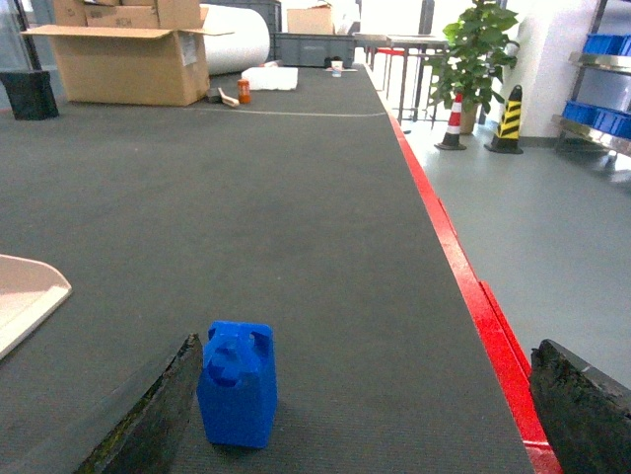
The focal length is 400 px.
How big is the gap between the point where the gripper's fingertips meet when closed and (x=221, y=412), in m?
0.206

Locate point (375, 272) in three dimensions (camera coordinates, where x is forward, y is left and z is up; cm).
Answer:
(51.4, -6.8, -3.5)

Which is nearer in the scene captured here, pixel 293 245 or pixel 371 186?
pixel 293 245

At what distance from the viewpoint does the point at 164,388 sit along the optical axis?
8.0 centimetres

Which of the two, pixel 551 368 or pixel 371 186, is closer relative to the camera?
pixel 551 368

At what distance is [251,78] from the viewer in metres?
1.822

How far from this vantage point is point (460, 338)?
404 mm

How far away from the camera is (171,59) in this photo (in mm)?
1380

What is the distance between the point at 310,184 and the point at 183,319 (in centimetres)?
45.1

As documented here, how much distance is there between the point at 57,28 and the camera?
1.307 m

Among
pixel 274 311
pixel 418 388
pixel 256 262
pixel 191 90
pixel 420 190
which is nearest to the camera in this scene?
pixel 418 388

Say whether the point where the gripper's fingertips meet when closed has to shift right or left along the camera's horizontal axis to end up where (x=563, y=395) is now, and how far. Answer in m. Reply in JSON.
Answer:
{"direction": "right", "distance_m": 0.042}

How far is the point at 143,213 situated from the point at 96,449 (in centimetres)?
66.0

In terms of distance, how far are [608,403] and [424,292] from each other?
16.18 inches

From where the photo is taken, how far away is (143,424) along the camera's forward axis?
0.074 meters

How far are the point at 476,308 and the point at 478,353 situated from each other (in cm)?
8.2

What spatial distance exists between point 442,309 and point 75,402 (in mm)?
366

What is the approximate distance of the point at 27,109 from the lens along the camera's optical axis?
48.26 inches

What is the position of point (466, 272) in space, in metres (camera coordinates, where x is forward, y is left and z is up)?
(0.523, -0.191, -0.035)

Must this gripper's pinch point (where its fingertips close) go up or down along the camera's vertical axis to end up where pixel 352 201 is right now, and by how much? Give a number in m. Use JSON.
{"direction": "up", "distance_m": 0.103}

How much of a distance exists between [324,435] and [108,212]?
54.9 centimetres

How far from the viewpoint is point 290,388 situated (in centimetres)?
34.1

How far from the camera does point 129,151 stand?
0.968 meters

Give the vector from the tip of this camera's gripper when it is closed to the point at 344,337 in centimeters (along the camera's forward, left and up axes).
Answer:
(30.0, -1.3, -7.0)

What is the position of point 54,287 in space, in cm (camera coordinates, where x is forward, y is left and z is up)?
(45.3, 31.0, -4.9)

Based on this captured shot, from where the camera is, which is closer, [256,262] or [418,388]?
[418,388]

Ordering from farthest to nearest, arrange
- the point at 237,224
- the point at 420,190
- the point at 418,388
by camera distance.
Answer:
the point at 420,190
the point at 237,224
the point at 418,388
